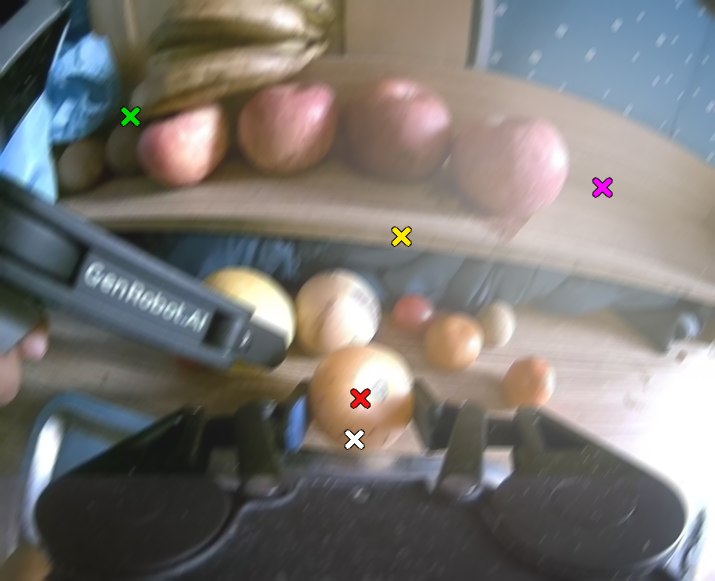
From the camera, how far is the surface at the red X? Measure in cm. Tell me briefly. The depth is 11.9 centimeters.
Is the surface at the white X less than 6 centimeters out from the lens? no
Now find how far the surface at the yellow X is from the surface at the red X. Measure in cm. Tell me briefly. The distance is about 9.0 centimeters.
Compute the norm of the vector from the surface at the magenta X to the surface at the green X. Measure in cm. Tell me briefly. That's roughly 39.1 centimeters.
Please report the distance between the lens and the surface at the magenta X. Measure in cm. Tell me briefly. Roughly 20.8 centimeters from the viewpoint.
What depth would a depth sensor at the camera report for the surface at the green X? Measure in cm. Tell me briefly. Roughly 19.1 centimeters from the viewpoint.
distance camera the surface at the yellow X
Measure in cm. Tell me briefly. Close to 17.2 centimeters.
